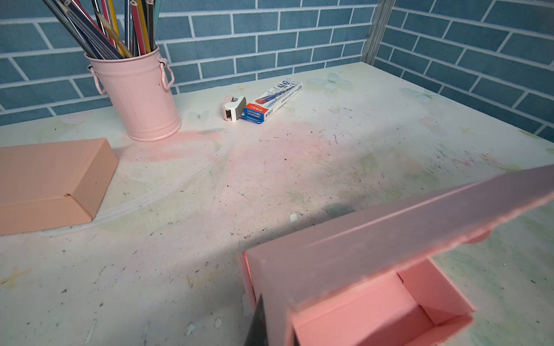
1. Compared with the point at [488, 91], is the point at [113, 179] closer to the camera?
yes
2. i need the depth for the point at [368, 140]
It's 36 cm away.
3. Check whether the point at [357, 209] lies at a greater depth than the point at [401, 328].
yes
